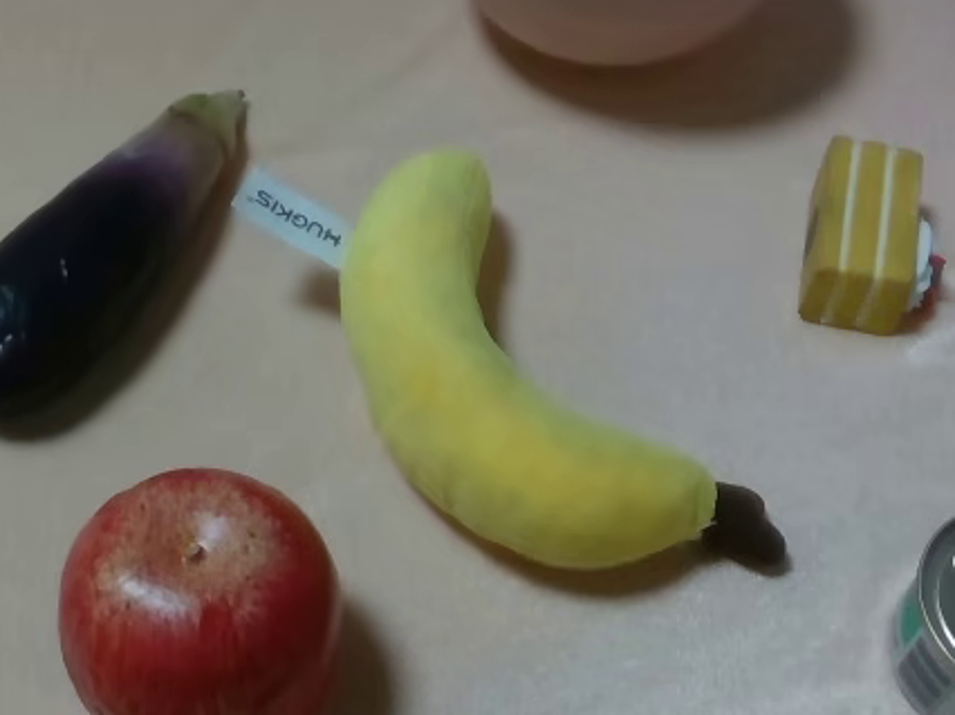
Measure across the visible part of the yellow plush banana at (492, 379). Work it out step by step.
True size: about 14.3 cm
Endpoints: (361, 219), (640, 559)
Size in the image = sqrt((640 - 361)^2 + (559 - 219)^2) = 440 px
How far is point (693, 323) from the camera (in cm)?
46.8
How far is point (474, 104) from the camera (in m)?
0.53
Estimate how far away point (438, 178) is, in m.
0.45
